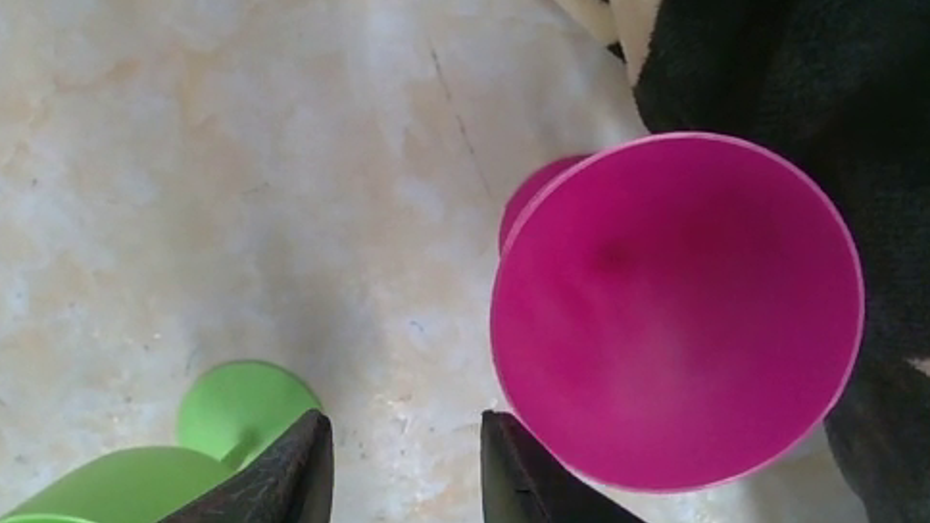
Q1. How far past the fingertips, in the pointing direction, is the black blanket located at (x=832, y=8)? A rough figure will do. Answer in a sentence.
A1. Along the gripper's pointing direction, the black blanket located at (x=832, y=8) lies ahead of the fingertips by 8 cm.

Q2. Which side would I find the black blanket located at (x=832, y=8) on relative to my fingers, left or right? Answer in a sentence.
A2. Aligning the TCP with the black blanket located at (x=832, y=8) requires a shift to the right.

